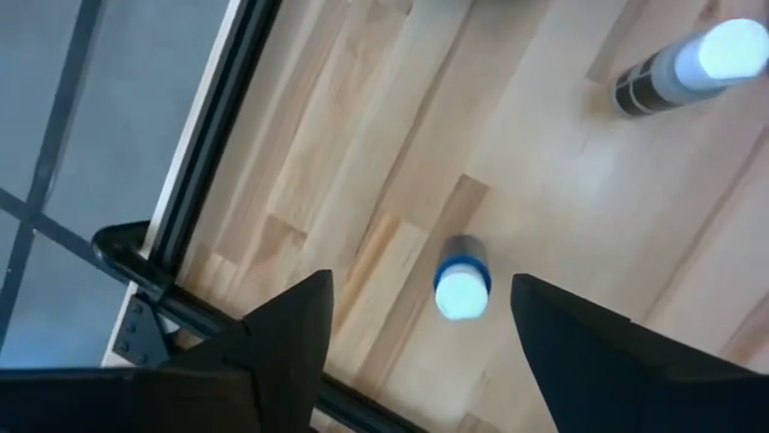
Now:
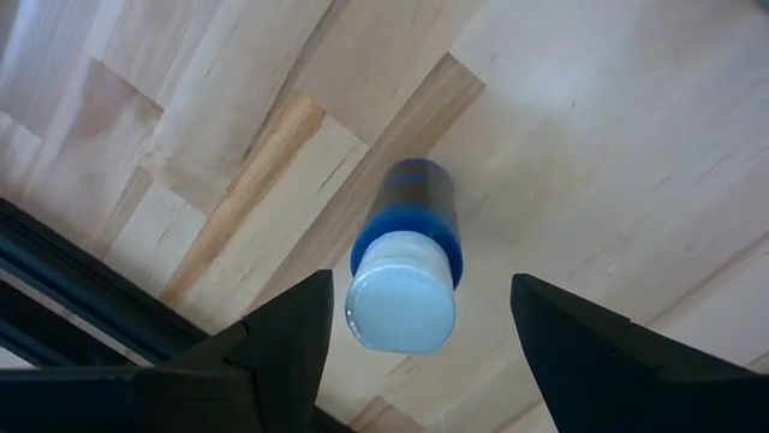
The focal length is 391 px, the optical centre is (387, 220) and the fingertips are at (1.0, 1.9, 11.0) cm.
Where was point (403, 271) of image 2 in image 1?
[460, 276]
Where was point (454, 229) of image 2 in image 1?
[486, 265]
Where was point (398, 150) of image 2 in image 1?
[446, 232]
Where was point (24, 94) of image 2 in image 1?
[230, 241]
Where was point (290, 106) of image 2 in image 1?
[379, 219]
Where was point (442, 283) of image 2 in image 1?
[479, 281]
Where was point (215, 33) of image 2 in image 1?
[336, 187]
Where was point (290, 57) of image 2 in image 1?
[376, 192]
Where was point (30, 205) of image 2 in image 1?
[228, 307]
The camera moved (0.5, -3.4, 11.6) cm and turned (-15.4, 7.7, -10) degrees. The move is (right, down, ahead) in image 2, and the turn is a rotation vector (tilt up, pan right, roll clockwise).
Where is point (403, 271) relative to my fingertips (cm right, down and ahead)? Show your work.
Match in image 1: (460, 276)
Lens distortion: small
With the camera's turn undone = (460, 276) rotated by (15.4, -7.7, 10) degrees = (405, 178)
Parallax in y = 178 - 271 = -93 px
Pixels from centre = 178 - 220 = -42 px
Depth = (focal length * move down - pixels from centre * move ahead) / parallax = (391 * (-3.4) - (-42) * 11.6) / (-93) = (-1329.4 - (-487.2)) / (-93) = -842.2 / (-93) = 9.1 cm
Right of the camera = (x - centre x) * depth / focal length = (403 - 387) * 9.1 / 391 = 0.4 cm
Down from the camera = (y - centre y) * depth / focal length = (271 - 220) * 9.1 / 391 = 1.2 cm
Offset = (right, down, depth) - fingertips = (0.4, 1.2, 9.1) - (1.0, 1.9, 11.0) = (-0.6, -0.7, -1.9) cm
Is that point where the fingertips would close? maybe
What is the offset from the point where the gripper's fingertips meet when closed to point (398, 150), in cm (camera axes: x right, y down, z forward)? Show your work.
Match in image 1: (446, 232)
Lens distortion: small
With the camera's turn undone = (446, 232) rotated by (15.4, -7.7, 10) degrees = (400, 132)
Parallax in y = 132 - 150 = -18 px
Pixels from centre = 132 - 220 = -88 px
Depth = (focal length * move down - pixels from centre * move ahead) / parallax = (391 * (-3.4) - (-88) * 11.6) / (-18) = (-1329.4 - (-1020.8)) / (-18) = -308.6 / (-18) = 17.1 cm
Right of the camera = (x - centre x) * depth / focal length = (398 - 387) * 17.1 / 391 = 0.5 cm
Down from the camera = (y - centre y) * depth / focal length = (150 - 220) * 17.1 / 391 = -3.1 cm
Offset = (right, down, depth) - fingertips = (0.5, -3.1, 17.1) - (1.0, 1.9, 11.0) = (-0.5, -5.0, 6.1) cm
Is that point where the fingertips would close? no
